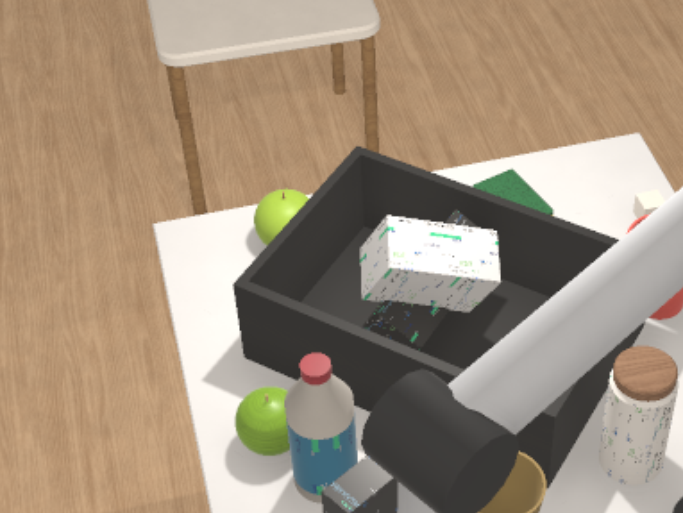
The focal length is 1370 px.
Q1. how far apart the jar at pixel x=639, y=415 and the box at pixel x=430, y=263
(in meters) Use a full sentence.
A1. Measured point to point, the jar at pixel x=639, y=415 and the box at pixel x=430, y=263 are 0.26 metres apart.

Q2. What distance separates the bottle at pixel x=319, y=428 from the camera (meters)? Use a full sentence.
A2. In camera coordinates, the bottle at pixel x=319, y=428 has a depth of 1.33 metres.

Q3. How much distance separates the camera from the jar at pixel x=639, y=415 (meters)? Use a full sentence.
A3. The estimated depth of the jar at pixel x=639, y=415 from the camera is 1.32 metres.

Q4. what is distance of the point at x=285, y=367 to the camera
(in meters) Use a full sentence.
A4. In this image, the depth of the point at x=285, y=367 is roughly 1.53 metres.

